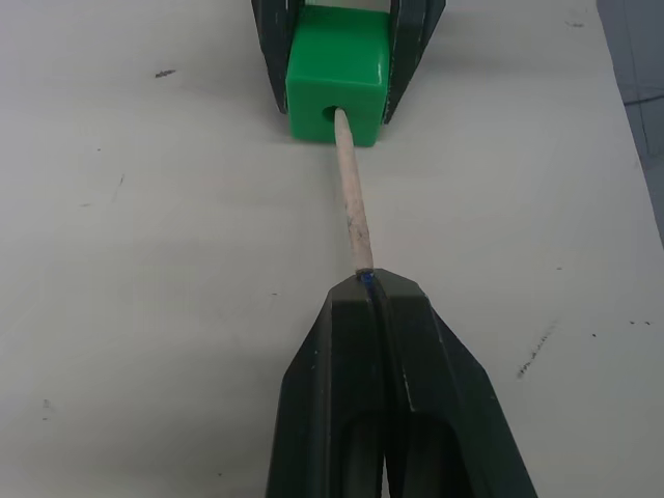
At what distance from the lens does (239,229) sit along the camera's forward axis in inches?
5.13

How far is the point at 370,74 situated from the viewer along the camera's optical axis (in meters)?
0.119

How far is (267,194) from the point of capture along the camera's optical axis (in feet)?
0.444

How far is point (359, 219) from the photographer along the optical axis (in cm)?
11.4

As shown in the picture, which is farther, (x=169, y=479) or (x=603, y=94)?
(x=603, y=94)

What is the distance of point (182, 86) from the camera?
6.08 inches

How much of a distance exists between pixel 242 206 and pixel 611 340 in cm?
12.0

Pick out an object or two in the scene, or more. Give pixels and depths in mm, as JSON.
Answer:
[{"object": "green block", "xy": [338, 72], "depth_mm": 118}]

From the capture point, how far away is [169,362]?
0.113 meters

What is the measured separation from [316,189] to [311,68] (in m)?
0.037

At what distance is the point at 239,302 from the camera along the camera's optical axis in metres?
0.120

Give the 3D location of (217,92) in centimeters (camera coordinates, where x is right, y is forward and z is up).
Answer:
(-4.4, 15.3, 5.9)

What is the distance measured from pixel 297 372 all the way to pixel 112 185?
107mm

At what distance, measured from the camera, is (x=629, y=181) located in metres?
0.140

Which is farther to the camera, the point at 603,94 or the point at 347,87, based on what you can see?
the point at 603,94

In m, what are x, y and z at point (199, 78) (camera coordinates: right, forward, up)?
(-0.051, 0.156, 0.066)

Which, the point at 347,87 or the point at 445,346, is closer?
the point at 445,346

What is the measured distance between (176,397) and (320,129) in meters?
0.092
